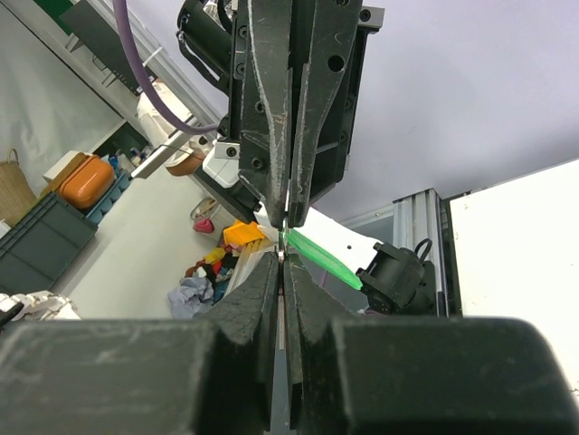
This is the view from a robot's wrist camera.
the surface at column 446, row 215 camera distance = 69 centimetres
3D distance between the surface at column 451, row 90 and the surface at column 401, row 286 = 34 centimetres
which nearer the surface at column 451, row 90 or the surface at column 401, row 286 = The surface at column 401, row 286
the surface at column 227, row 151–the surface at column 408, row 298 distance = 37 centimetres
